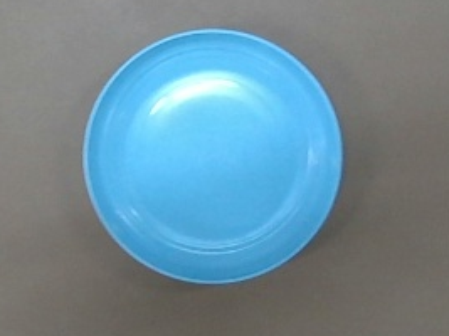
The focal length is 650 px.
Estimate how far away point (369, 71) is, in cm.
51.8
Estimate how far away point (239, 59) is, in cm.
51.1
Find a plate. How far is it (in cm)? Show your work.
Location: (212, 143)
Edge pixels: (122, 246), (303, 66)
Size in pixels = √((303 - 122)² + (246 - 66)²) = 255 px
Actual size ≈ 20.0 cm
Distance from the camera = focal length · actual size / size in pixels = 650 · 20.0 / 255 = 51.0 cm
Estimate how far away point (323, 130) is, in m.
0.50
